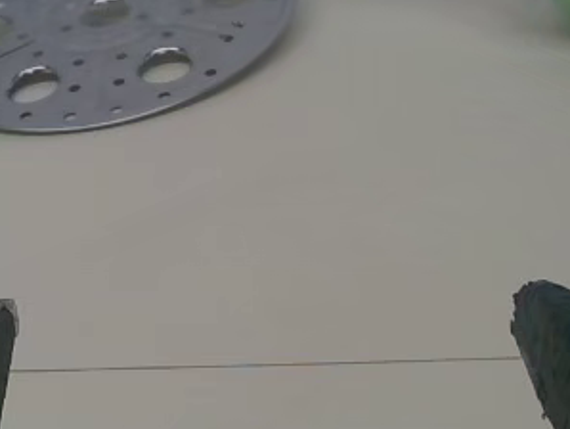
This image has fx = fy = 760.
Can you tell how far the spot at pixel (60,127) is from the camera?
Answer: Its depth is about 36.9 cm.
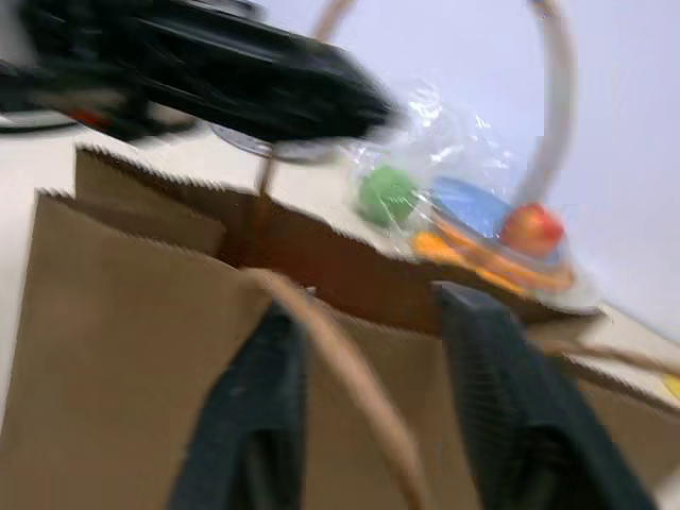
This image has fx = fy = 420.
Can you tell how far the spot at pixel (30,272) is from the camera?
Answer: Its depth is about 10.4 cm.
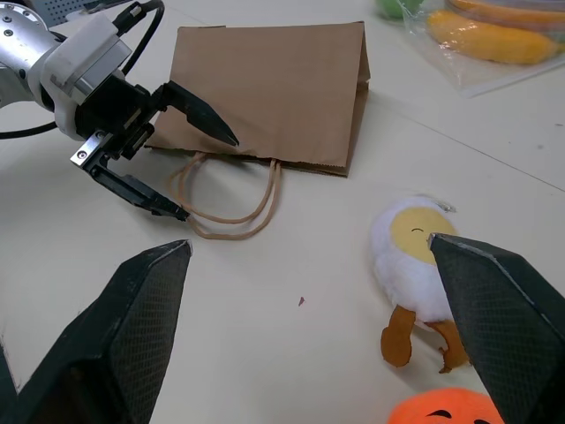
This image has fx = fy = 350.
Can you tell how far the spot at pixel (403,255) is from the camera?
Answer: Its depth is about 19.9 cm.
